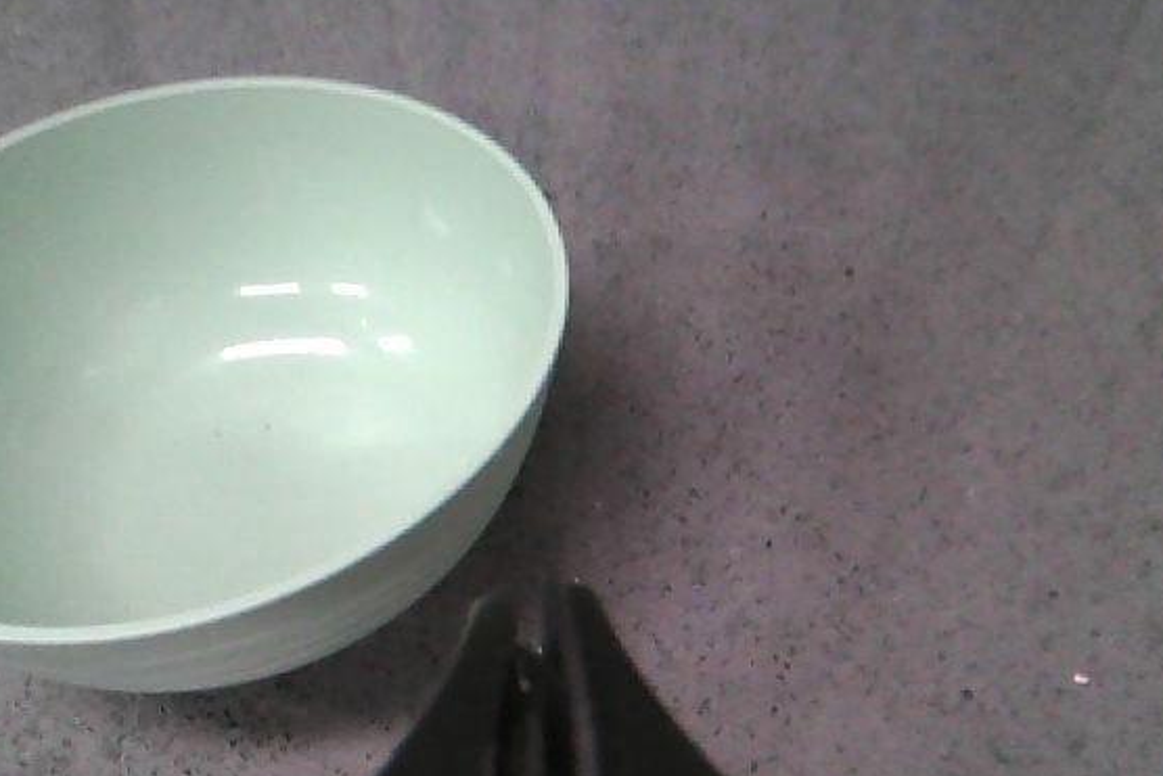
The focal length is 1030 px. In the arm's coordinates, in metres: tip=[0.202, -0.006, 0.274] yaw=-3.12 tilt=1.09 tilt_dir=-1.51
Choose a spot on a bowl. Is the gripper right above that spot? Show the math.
Bowl: pixel (206, 344)
Where the gripper would land: below the picture
Error right in the picture: about -0.123 m
Error up in the picture: about 0.198 m
Picture right, in the arm's axes = (cos(yaw), sin(yaw)) = (cos(-3.12), sin(-3.12)) = (-1.000, -0.022)
Picture up, in the arm's axes = (-sin(yaw), cos(yaw)) = (0.022, -1.000)
Move = error right * picture right + error up * picture up = -0.123 * (-1.000, -0.022) + 0.198 * (0.022, -1.000) = (0.127, -0.195) m
Target = tip + move = (0.202, -0.006) + (0.127, -0.195) = (0.329, -0.201) m
Distance to move = sqrt(0.127^2 + (-0.195)^2) = 0.233 m
Lined up (within 0.02 m)? 0.233 >= 0.02, so no
